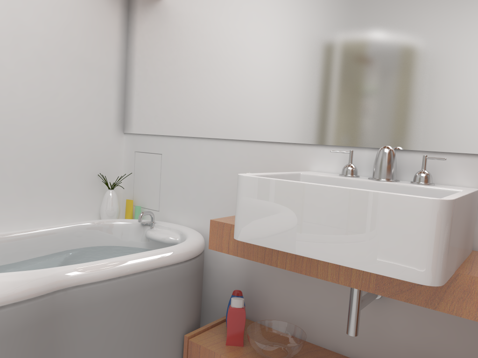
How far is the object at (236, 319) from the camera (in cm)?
176.7
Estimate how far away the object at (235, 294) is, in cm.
191.2
